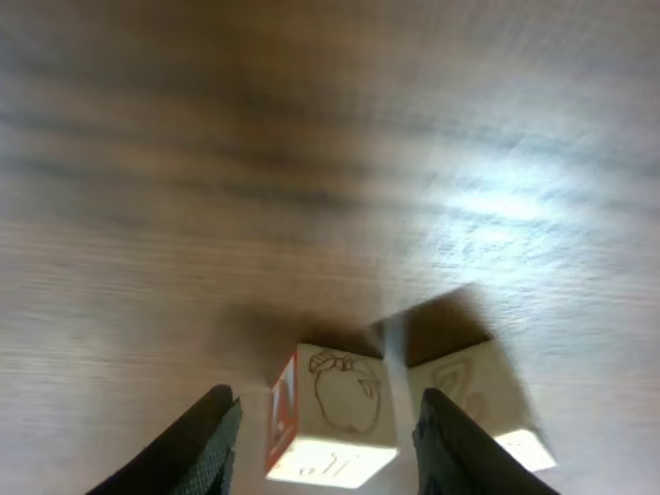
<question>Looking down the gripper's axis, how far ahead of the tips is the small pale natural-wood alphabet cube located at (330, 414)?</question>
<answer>around 18 millimeters</answer>
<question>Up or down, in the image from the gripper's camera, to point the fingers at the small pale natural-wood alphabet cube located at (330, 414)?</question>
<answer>down</answer>
